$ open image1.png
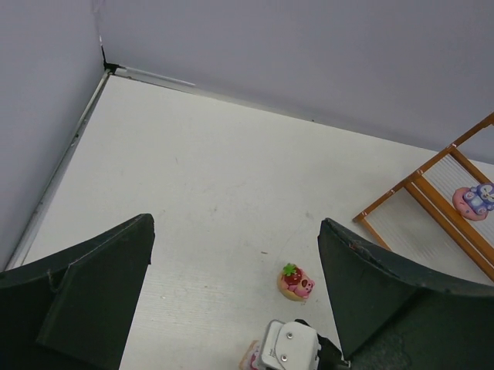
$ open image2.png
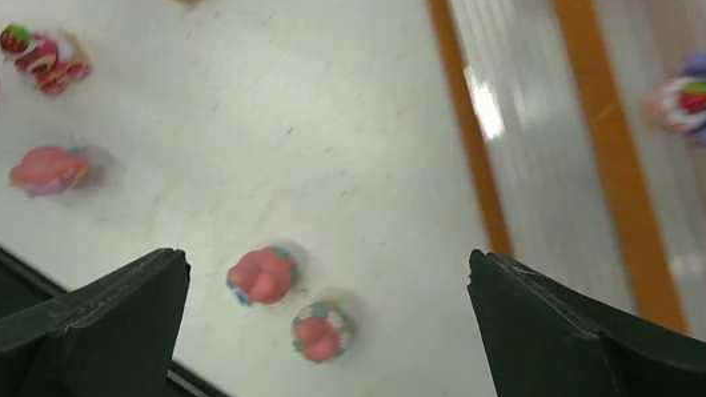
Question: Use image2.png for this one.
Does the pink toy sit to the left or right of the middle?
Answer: left

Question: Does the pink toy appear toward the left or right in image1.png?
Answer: right

